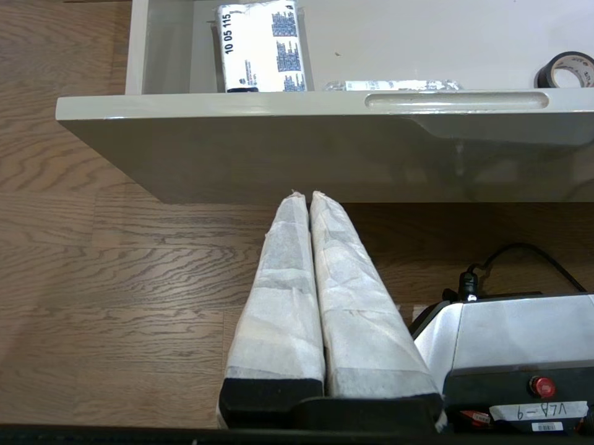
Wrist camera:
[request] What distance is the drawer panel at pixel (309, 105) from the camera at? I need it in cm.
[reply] 27.5 cm
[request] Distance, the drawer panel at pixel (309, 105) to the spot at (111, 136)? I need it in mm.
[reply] 151 mm
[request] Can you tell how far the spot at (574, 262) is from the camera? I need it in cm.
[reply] 85.7 cm
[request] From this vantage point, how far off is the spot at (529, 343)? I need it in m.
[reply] 0.580 m
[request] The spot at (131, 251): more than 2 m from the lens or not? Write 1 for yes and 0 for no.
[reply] 0
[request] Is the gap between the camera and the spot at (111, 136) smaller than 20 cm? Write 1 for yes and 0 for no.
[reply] 0
